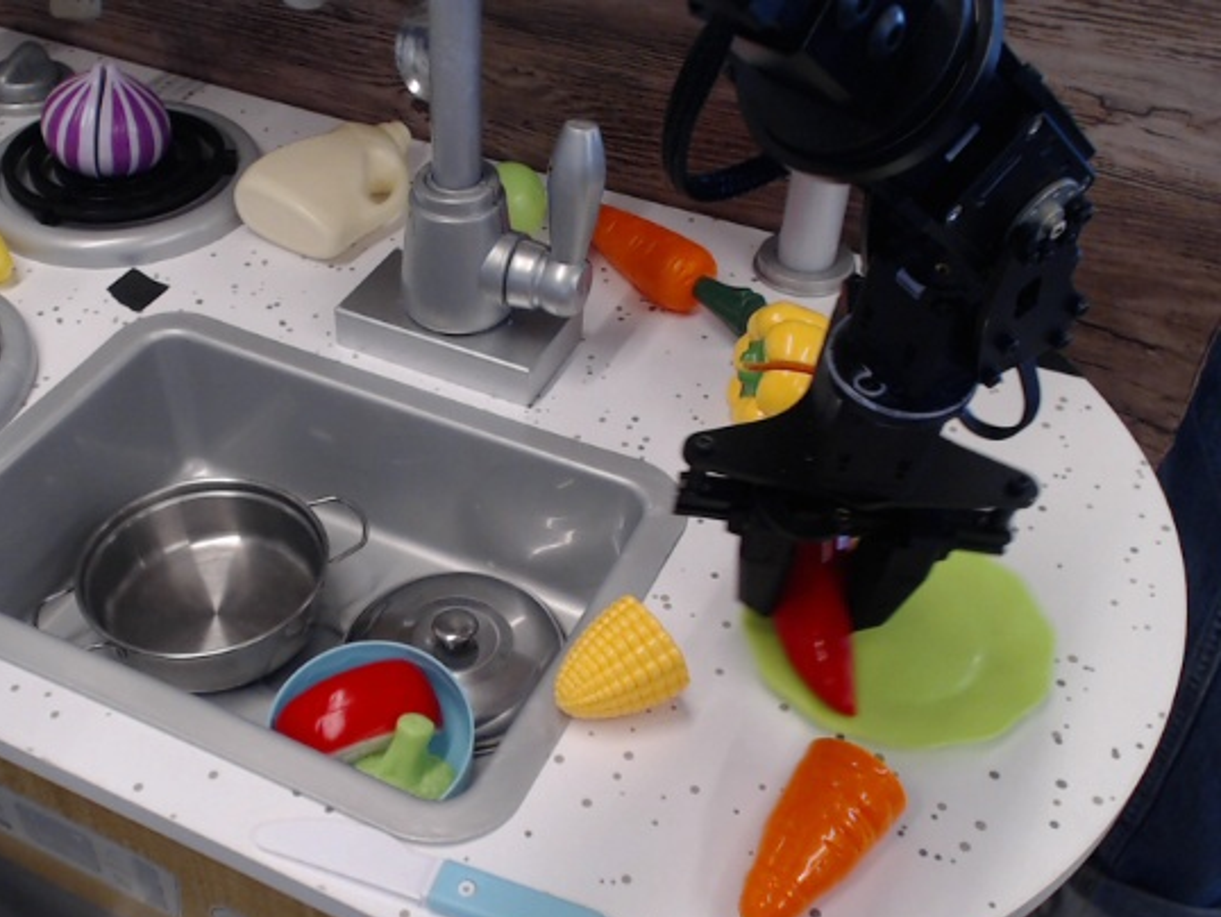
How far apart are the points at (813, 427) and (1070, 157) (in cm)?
12.3
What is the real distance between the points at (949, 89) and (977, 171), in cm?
4.4
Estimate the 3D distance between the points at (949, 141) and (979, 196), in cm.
1.6
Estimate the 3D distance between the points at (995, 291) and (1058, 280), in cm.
2.4
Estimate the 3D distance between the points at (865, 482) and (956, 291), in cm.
7.3
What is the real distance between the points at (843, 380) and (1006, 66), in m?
0.104
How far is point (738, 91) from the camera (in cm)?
26.5
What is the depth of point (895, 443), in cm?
37.7
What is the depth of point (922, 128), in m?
0.243
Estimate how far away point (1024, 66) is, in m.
0.270
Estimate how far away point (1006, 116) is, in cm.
27.8
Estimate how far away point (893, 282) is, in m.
0.341
